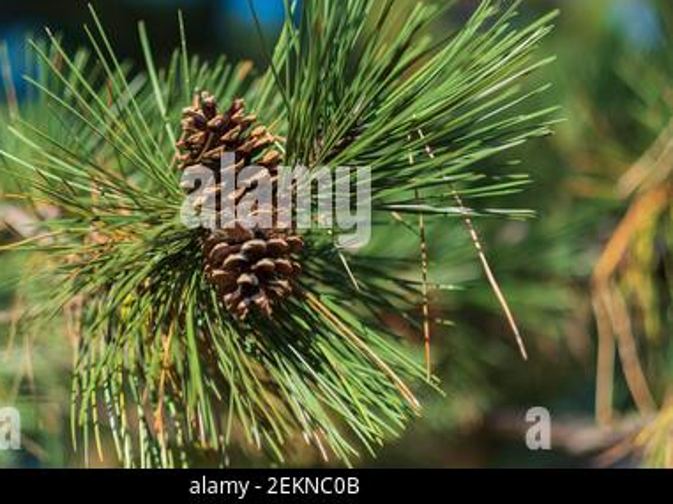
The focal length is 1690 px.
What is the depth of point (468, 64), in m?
0.660
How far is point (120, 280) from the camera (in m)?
0.680
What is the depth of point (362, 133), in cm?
65.8
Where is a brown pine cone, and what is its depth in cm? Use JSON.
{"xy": [241, 246], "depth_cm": 65.4}
